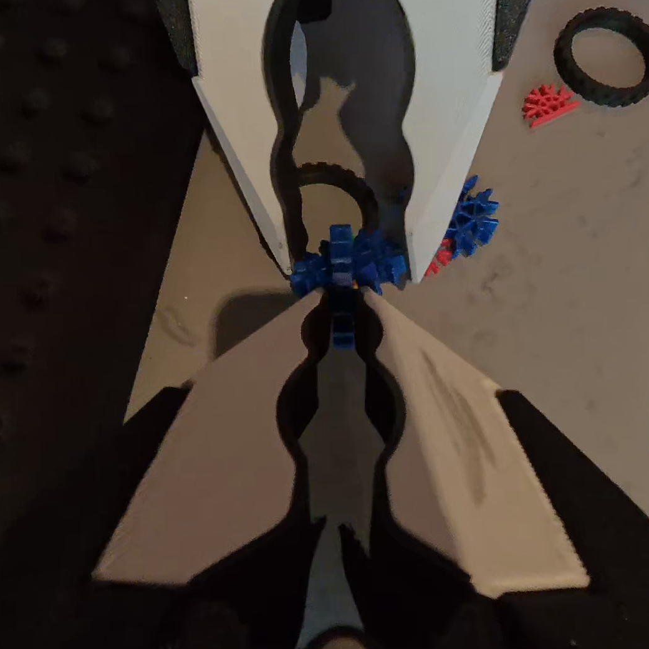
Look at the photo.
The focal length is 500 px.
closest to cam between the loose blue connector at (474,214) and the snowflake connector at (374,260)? Closer: the snowflake connector
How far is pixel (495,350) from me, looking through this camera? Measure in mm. About 180 mm from the camera.
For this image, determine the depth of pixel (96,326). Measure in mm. Roughly 162 mm from the viewpoint.
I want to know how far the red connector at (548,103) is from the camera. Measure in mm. About 204 mm.
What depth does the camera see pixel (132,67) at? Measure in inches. Roughly 7.2 in from the viewpoint.
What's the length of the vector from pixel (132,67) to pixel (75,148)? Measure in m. Roughly 0.036 m.
